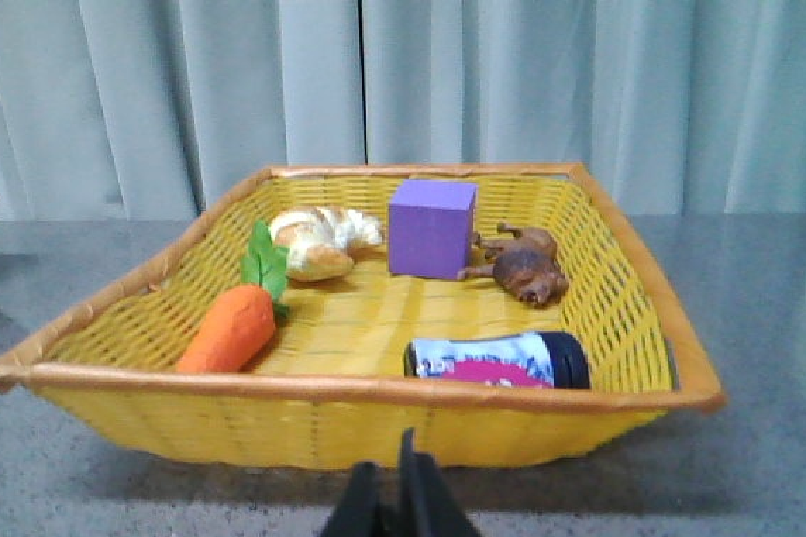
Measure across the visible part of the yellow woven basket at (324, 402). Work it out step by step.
Real size: about 29.3 cm
Edge pixels: (53, 322), (683, 312)
Size in the image = sqrt((683 - 53)^2 + (322 - 312)^2) = 630 px
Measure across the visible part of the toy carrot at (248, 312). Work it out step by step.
Real size: about 3.8 cm
Edge pixels: (219, 296), (275, 327)
Size in the image = sqrt((275 - 219)^2 + (327 - 296)^2) = 64 px
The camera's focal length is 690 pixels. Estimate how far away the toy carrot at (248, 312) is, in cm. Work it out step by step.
Depth = focal length * real size / size in the image = 690 * 3.8 / 64 = 41.0 cm
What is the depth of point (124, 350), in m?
0.360
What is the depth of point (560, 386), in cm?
30.4
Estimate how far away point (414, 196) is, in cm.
52.1
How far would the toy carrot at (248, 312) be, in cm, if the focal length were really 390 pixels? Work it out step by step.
Depth = focal length * real size / size in the image = 390 * 3.8 / 64 = 23.2 cm
